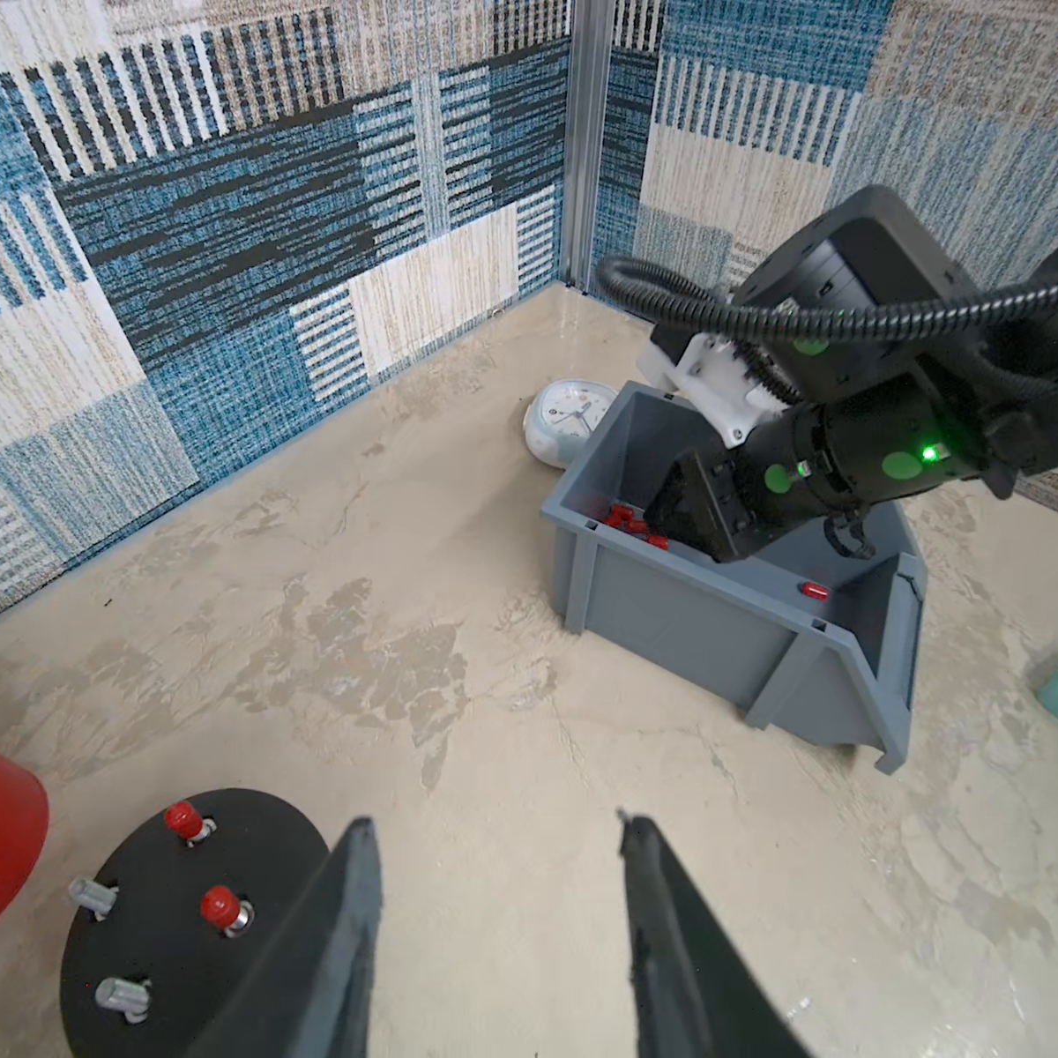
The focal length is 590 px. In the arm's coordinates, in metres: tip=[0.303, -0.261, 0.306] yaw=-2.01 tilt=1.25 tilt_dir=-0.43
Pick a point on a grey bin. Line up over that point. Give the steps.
Grey bin: at (812, 663)
Going straight down, the gripper lands at: (519, 1050)
Gap right in the picture ~ 0.172 m
Gap up in the picture ~ 0.151 m
Picture right, in the arm's axes = (cos(yaw), sin(yaw)) = (cos(-2.01), sin(-2.01)) = (-0.425, -0.905)
Picture up, in the arm's axes = (-sin(yaw), cos(yaw)) = (0.905, -0.425)
Move = gap right * picture right + gap up * picture up = 0.172 * (-0.425, -0.905) + 0.151 * (0.905, -0.425) = (0.064, -0.220) m
Target = tip + move = (0.303, -0.261) + (0.064, -0.220) = (0.367, -0.481) m
Distance to move = sqrt(0.064**2 + (-0.220)**2) = 0.229 m
Already lined up (within 0.02 m)? 0.229 >= 0.02, so no
